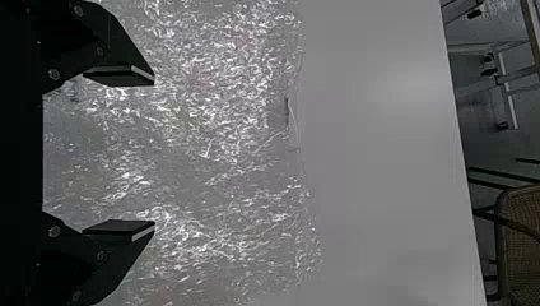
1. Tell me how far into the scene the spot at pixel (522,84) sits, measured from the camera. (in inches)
That's 73.2 in.
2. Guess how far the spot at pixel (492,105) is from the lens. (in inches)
Depth: 68.6 in.
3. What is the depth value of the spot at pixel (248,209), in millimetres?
237 mm or so.
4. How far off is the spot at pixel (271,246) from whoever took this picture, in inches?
Maybe 9.5 in.
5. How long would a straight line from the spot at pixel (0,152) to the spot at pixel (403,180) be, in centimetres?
It comes to 33.6 cm.
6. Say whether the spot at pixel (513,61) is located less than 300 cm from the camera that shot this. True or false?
True
